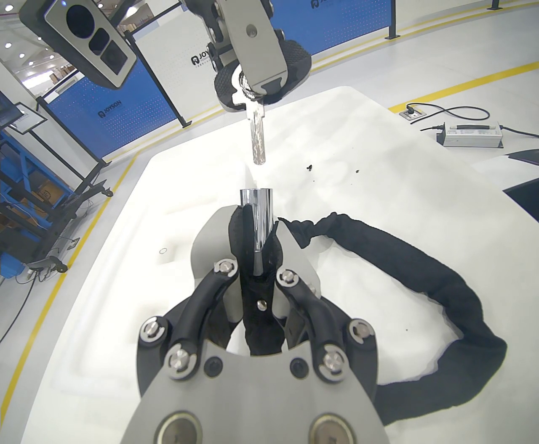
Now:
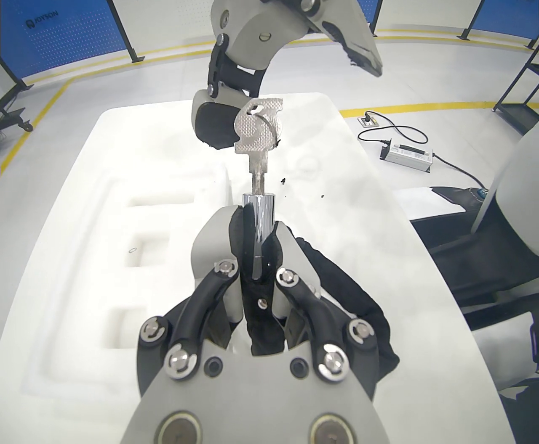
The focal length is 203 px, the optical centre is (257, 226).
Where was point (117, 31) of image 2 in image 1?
[168, 106]
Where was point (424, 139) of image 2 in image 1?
[485, 115]
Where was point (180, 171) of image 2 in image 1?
[206, 178]
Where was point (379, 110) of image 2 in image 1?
[422, 99]
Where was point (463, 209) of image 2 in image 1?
out of view
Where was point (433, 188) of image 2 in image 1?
[509, 155]
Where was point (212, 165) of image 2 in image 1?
[234, 166]
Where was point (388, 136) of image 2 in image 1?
[441, 121]
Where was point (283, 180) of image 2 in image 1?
[309, 166]
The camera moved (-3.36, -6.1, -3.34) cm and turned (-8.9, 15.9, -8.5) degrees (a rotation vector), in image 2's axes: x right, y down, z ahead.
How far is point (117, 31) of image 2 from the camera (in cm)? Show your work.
Match in image 1: (168, 106)
Lens distortion: too large to triangulate
Depth ≈ 210.0 cm
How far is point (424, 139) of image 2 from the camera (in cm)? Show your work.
Match in image 1: (485, 115)
Lens distortion: too large to triangulate
Depth ≈ 134.4 cm
